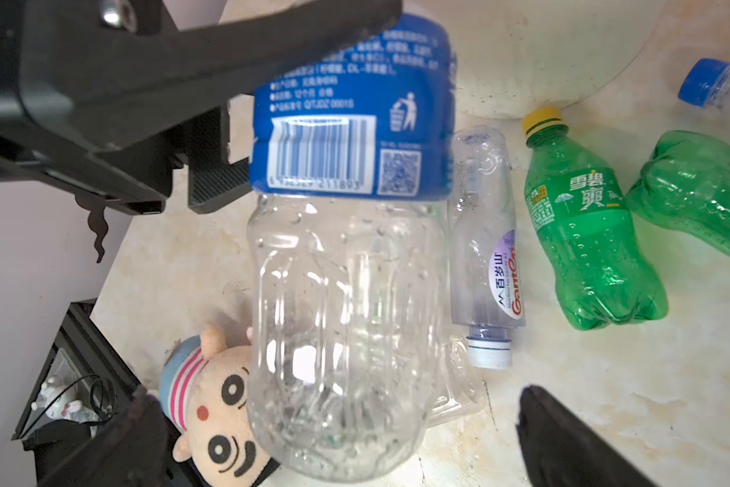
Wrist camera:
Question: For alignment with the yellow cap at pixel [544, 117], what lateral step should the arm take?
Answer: right by 172 millimeters

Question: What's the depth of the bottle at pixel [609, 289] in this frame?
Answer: 240 millimeters

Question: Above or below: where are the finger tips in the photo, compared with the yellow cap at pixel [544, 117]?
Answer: below

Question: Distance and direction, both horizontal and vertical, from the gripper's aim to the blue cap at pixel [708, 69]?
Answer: right by 265 millimeters, up by 46 millimeters

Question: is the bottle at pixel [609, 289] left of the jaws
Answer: nope

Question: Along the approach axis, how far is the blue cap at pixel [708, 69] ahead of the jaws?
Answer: 208 millimeters

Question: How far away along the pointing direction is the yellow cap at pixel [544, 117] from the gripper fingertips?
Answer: 237 millimeters

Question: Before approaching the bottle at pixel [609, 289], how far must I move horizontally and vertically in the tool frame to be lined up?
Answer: right by 178 millimeters, down by 70 millimeters

